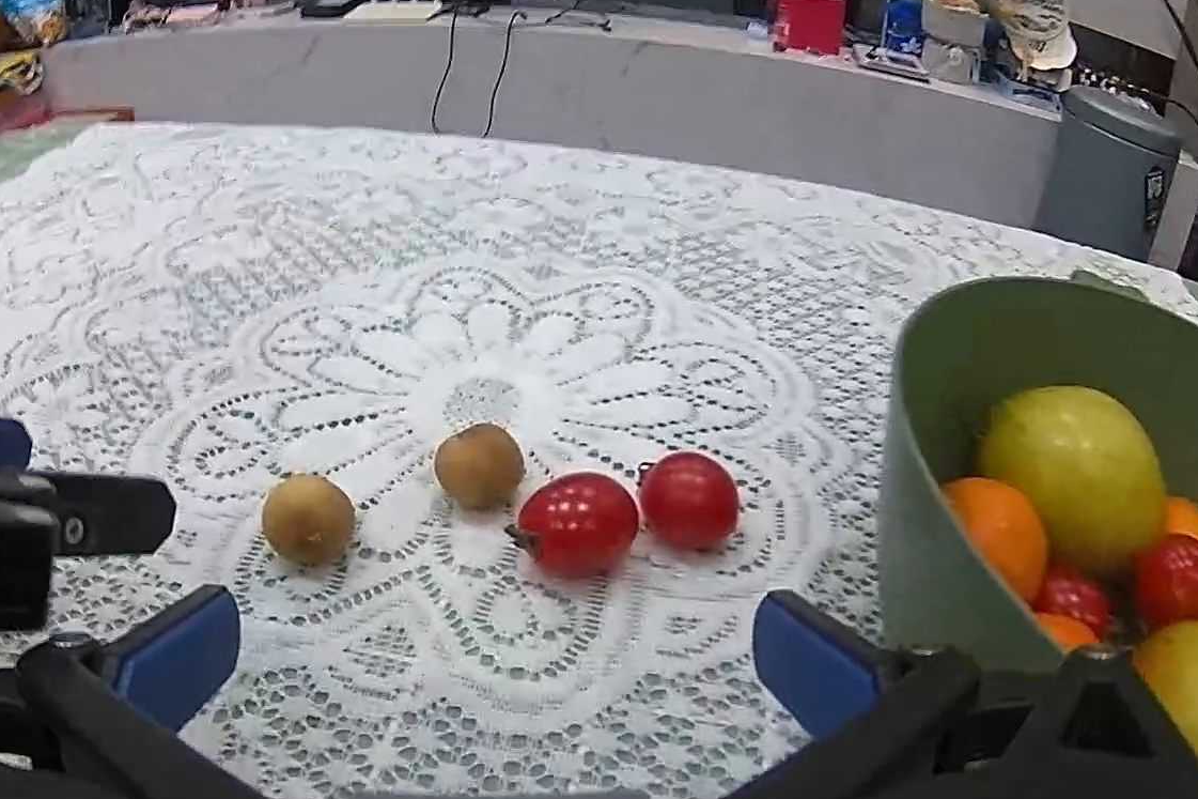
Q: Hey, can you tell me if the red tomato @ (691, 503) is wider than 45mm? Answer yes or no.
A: No.
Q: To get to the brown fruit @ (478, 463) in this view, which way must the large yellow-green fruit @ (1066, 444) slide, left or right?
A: Left.
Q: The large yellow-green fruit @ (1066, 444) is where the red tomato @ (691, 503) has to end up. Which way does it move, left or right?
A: Right.
